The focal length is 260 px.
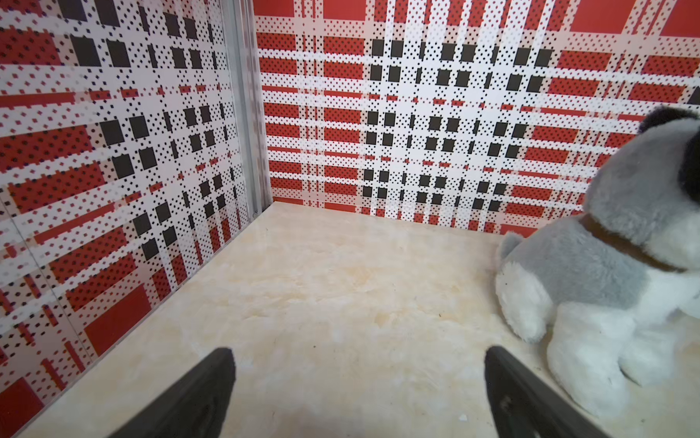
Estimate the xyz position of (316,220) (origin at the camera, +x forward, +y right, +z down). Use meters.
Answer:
(0.482, -0.060, 0.001)

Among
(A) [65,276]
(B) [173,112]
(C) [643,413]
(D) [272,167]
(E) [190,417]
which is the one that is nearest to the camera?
(E) [190,417]

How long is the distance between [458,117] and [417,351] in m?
0.35

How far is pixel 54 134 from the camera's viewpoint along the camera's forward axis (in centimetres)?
23.0

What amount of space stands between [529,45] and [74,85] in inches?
21.40

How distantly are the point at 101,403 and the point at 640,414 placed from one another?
1.486ft

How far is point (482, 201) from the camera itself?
1.628 feet

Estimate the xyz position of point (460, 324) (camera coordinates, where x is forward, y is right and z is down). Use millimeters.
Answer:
(296, 126, 111)

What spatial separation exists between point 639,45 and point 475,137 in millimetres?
232

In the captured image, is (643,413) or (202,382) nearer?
(202,382)

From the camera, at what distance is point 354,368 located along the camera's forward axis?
0.817 ft

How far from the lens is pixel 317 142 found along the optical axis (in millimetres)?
496

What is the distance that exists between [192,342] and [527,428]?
11.42 inches

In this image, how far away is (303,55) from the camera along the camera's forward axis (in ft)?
1.42

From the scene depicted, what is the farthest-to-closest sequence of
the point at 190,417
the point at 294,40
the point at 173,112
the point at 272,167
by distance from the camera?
the point at 272,167
the point at 294,40
the point at 173,112
the point at 190,417

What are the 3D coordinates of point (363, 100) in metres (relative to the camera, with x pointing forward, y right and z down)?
(0.448, 0.025, -0.193)

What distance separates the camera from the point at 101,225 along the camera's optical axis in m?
0.28

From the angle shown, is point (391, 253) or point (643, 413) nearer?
point (643, 413)

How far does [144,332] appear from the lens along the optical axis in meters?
0.27

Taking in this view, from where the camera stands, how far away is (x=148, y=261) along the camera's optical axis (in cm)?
34.1

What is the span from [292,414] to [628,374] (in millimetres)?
316

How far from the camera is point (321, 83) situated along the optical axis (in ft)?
1.46

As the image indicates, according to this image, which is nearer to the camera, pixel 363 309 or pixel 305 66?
pixel 363 309
